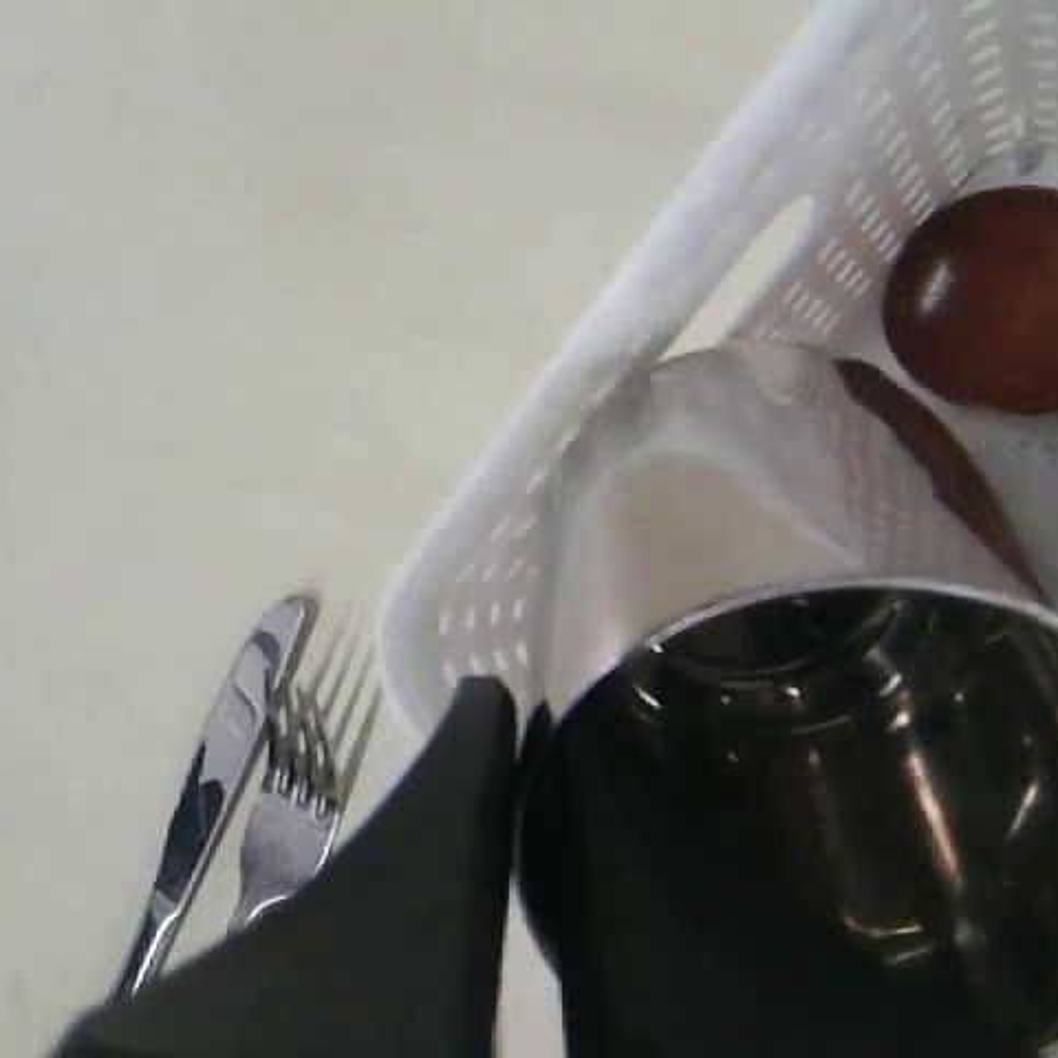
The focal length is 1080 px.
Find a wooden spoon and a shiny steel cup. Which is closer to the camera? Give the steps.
Wooden spoon: pixel (1041, 298), depth: about 18.5 cm
Shiny steel cup: pixel (865, 814), depth: about 13.3 cm
Depths: 13.3 < 18.5
Closer to the camera: shiny steel cup
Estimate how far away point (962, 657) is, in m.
0.134
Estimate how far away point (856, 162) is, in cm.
18.7
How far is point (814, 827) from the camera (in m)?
0.135
